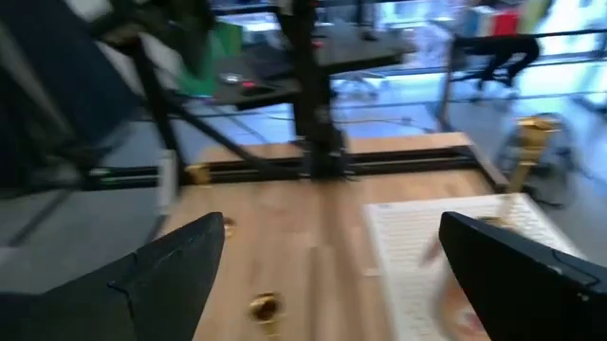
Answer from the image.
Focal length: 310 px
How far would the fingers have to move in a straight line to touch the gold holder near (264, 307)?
22.2 cm.
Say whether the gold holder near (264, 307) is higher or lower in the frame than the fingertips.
Lower.
